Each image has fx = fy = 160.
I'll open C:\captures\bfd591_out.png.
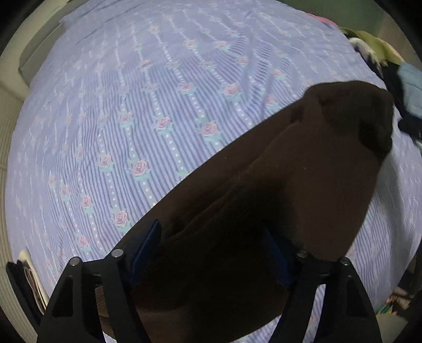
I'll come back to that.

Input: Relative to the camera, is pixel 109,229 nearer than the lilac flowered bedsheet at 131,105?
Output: Yep
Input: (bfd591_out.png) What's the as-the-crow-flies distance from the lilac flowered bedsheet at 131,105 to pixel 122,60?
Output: About 0.167 meters
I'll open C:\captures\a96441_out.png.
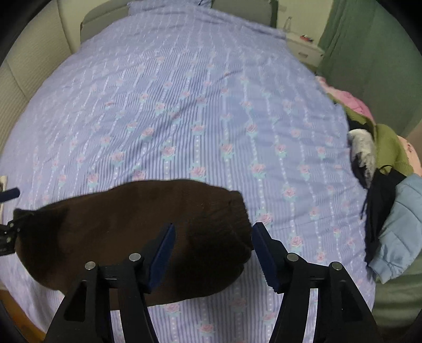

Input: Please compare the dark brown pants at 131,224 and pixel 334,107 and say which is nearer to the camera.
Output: The dark brown pants at 131,224
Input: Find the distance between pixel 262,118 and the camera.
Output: About 0.319 meters
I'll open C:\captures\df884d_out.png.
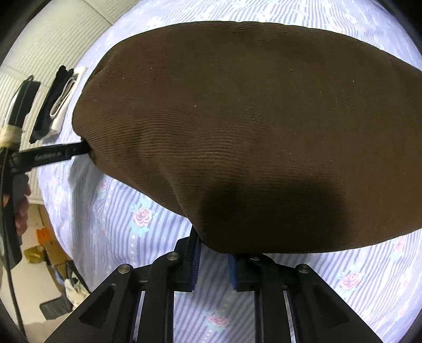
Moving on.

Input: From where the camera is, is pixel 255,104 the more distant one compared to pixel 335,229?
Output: Yep
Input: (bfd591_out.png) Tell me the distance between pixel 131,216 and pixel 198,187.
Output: About 0.096 meters
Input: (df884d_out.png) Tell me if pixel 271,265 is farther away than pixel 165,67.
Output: Nope
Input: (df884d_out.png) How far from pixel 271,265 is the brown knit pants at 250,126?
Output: About 0.077 meters
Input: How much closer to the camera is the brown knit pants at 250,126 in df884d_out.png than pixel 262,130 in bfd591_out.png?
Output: 0.078 meters
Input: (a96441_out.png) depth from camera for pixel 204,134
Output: About 0.295 meters
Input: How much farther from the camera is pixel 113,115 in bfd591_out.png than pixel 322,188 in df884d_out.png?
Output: 0.143 meters
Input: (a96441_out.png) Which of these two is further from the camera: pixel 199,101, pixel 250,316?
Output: Pixel 199,101
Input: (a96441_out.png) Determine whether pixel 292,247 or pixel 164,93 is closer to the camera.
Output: Pixel 292,247
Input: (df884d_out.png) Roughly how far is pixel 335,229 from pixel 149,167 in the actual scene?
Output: About 0.127 meters
